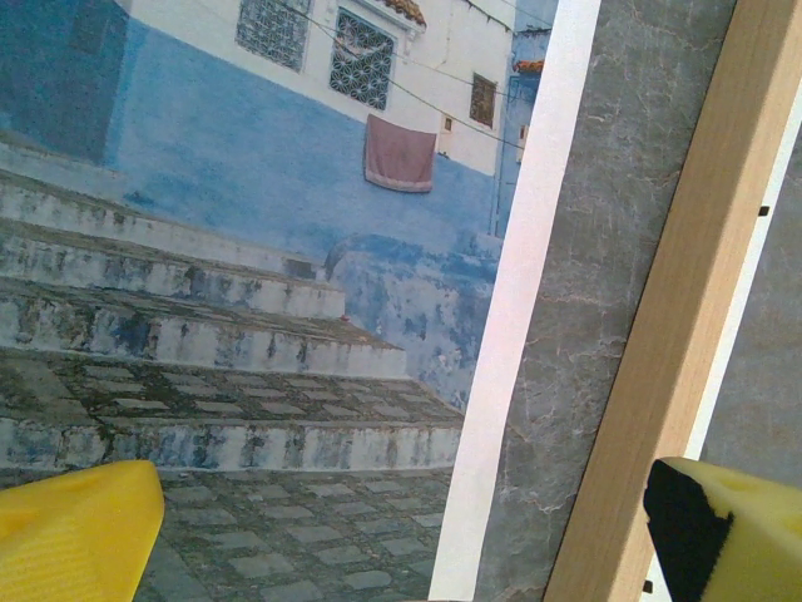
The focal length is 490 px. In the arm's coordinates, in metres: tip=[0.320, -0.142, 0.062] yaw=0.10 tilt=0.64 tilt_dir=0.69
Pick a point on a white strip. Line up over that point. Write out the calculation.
White strip: pixel (555, 112)
Going straight down, the gripper lands at: (312, 414)
Offset right in the image ≈ 0.089 m
Offset up in the image ≈ 0.089 m
Image right, in the arm's axes = (cos(yaw), sin(yaw)) = (cos(0.10), sin(0.10)) = (0.995, 0.100)
Image up, in the arm's axes = (-sin(yaw), cos(yaw)) = (-0.100, 0.995)
Move = offset right × image right + offset up × image up = 0.089 × (0.995, 0.100) + 0.089 × (-0.100, 0.995) = (0.080, 0.097) m
Target = tip + move = (0.320, -0.142) + (0.080, 0.097) = (0.400, -0.045) m
Distance to move = √(0.080² + 0.097²) = 0.126 m
Lined up to begin with (within 0.02 m)? 0.126 ≥ 0.02, so no
